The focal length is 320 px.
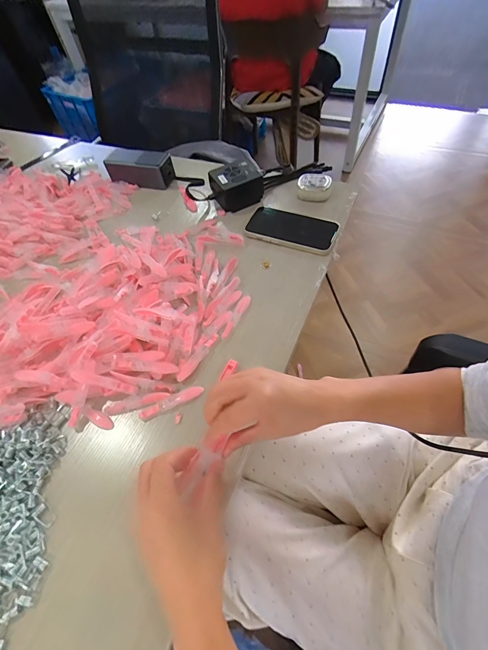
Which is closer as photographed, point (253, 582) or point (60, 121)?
point (253, 582)

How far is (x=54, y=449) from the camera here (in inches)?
14.29

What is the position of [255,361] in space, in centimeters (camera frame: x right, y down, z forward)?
(1.5, 4.9, 42.1)

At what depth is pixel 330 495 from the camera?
1.374 ft

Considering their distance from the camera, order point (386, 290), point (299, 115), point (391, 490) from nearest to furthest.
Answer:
point (391, 490) < point (386, 290) < point (299, 115)

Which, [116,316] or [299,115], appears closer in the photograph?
[116,316]

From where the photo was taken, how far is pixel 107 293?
0.466 metres

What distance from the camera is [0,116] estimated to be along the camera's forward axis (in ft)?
6.634

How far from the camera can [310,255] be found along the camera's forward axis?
19.44 inches

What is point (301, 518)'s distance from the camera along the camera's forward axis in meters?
0.396

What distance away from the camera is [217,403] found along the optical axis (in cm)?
28.6

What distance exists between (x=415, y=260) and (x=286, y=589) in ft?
4.763

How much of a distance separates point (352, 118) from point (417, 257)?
3.999 feet

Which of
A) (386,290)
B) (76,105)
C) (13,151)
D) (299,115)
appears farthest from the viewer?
(76,105)

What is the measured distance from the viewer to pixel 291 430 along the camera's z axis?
301 millimetres

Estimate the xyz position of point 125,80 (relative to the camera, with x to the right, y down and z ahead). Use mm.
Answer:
(-588, -1216, 1591)

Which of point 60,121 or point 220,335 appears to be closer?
point 220,335

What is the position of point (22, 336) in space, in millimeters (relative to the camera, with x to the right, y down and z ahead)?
(-286, 15, 414)

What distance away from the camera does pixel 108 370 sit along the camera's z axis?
38.5cm

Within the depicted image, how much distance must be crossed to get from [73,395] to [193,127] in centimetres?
169.9

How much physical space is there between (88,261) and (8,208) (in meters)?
0.232

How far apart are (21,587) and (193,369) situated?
0.847ft

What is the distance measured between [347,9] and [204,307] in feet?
5.332
